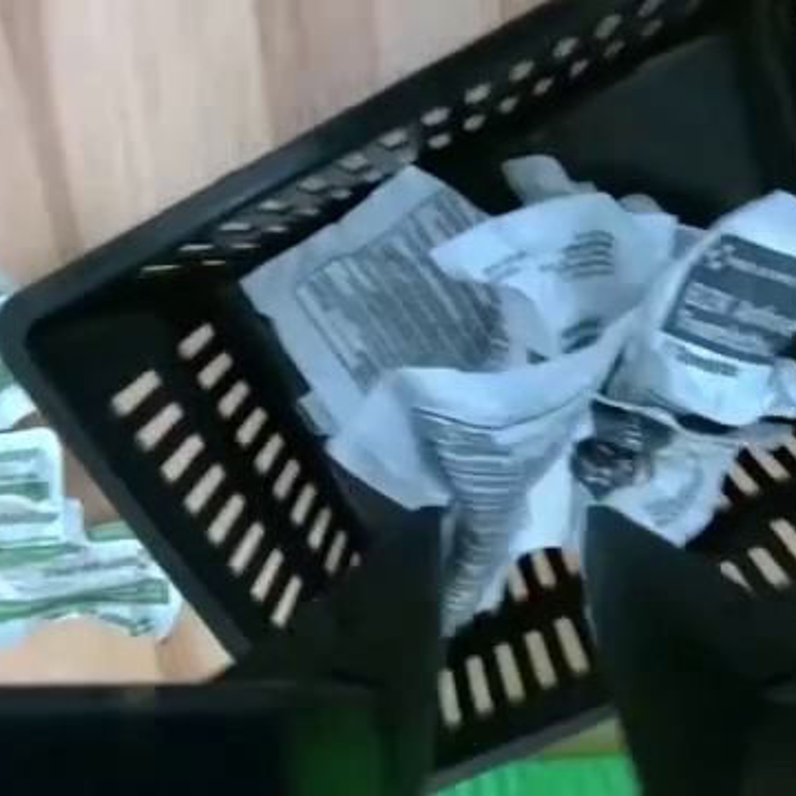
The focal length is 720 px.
Question: How big is the gap between the gripper tips and the black slotted tray located at x=284, y=180?
Answer: 6.0 cm

Question: How big is the gap between the gripper tips and the white packet located at x=491, y=551?
Answer: 1.4 cm

